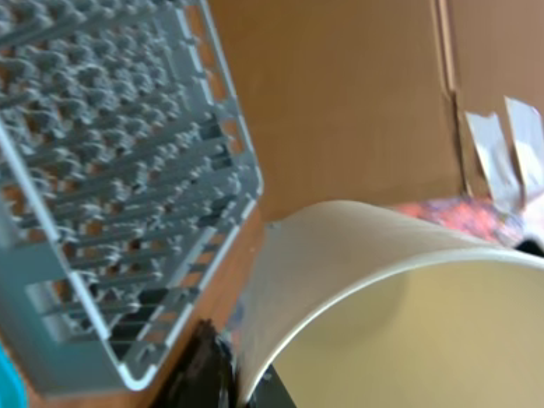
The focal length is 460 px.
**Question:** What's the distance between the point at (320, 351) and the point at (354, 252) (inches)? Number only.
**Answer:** 2.9

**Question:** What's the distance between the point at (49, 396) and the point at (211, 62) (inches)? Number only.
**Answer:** 22.3

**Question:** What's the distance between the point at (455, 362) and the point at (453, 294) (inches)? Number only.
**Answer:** 0.8

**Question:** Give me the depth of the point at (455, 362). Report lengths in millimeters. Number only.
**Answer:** 133

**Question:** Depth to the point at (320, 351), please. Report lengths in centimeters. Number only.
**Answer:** 14.9

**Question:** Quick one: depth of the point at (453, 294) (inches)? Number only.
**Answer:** 5.3

